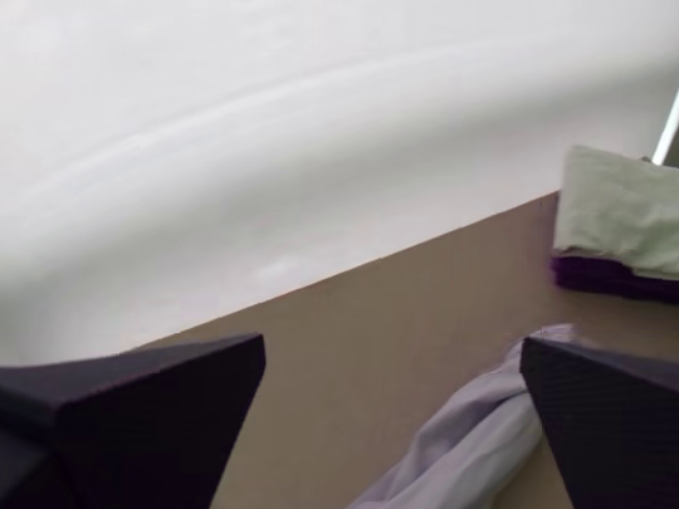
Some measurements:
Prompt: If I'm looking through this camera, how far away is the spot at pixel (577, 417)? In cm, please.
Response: Roughly 7.5 centimetres.

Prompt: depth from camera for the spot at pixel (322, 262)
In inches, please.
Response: Estimated at 24.1 inches.

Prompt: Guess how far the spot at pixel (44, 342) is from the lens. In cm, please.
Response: Approximately 50.3 centimetres.

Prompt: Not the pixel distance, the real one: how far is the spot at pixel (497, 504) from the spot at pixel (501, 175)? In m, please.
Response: Around 0.483 metres, point to point.

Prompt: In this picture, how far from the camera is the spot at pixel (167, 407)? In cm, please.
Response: The camera is 6.7 centimetres from the spot at pixel (167, 407).

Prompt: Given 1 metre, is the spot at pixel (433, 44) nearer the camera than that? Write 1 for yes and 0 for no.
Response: 1

